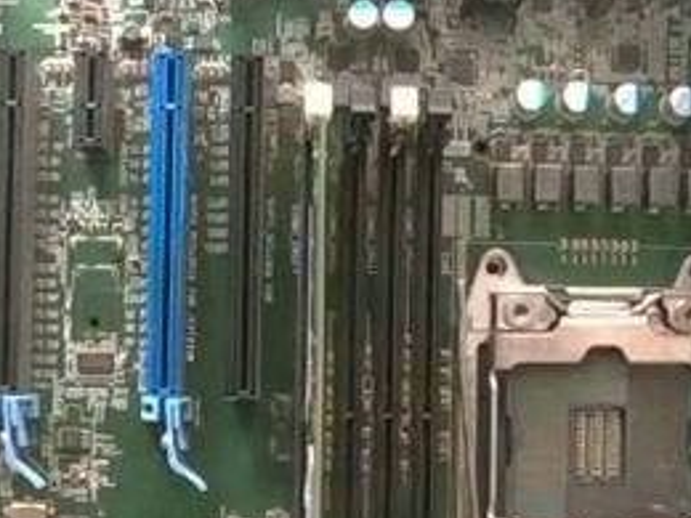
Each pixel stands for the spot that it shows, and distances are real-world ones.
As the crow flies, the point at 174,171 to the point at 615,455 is five inches.
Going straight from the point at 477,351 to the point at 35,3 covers six inches.
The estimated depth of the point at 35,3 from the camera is eleven inches.
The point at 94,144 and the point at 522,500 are six inches apart.
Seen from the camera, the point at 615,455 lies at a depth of eleven inches.
